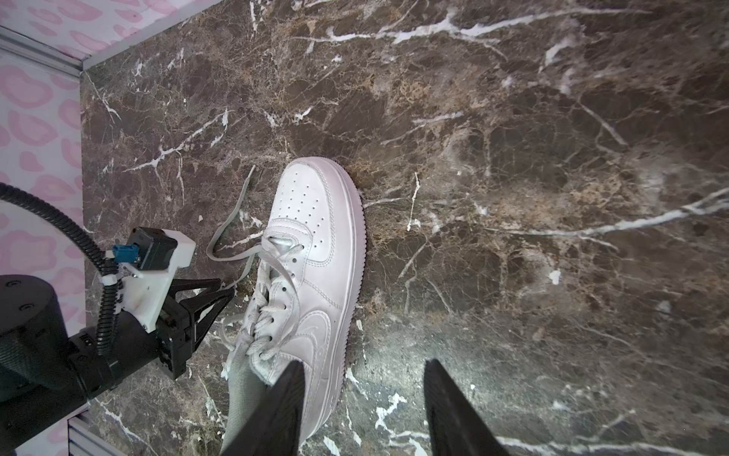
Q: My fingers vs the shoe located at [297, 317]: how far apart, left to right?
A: left: 5.6 centimeters
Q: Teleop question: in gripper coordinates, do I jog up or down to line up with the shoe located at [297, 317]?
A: down
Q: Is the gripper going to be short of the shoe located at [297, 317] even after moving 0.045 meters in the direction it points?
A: yep
